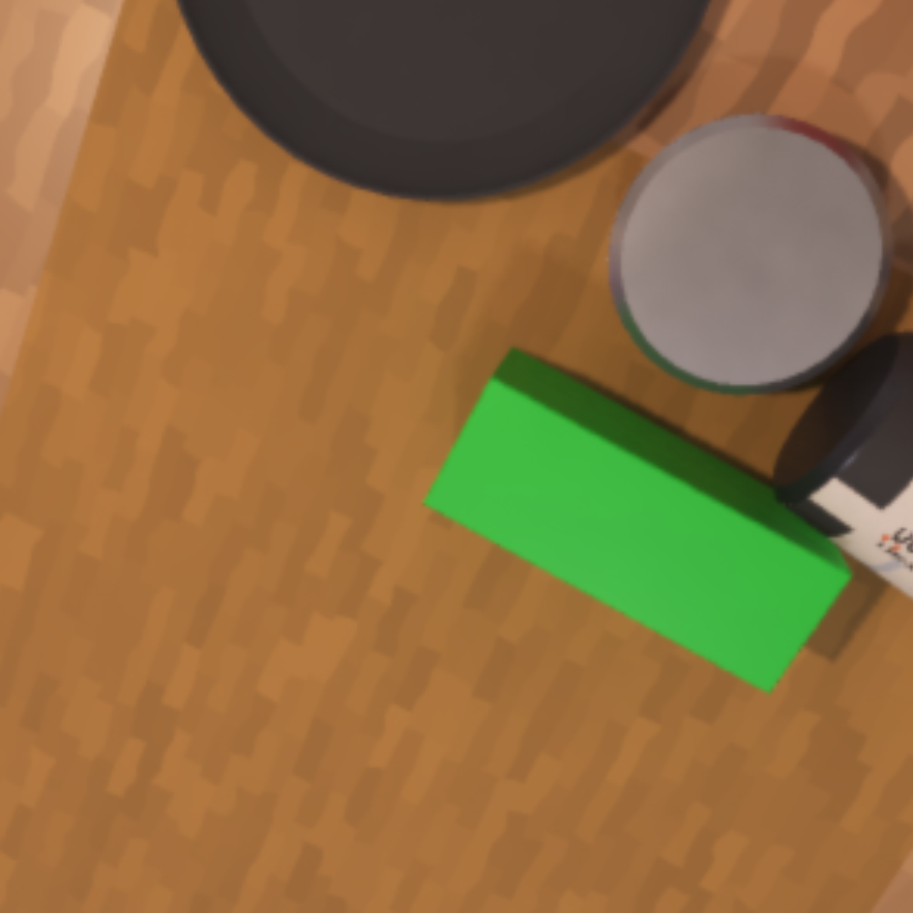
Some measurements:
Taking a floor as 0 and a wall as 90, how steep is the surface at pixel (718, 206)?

0 degrees

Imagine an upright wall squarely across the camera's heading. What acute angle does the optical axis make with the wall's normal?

74 degrees

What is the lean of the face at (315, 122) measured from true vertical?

62 degrees

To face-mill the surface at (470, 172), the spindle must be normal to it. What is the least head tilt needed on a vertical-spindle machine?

32 degrees

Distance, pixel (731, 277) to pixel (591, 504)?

0.082m

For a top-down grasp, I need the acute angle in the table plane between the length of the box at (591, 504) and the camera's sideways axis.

28 degrees

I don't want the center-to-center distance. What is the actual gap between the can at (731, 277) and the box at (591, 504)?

0.021m

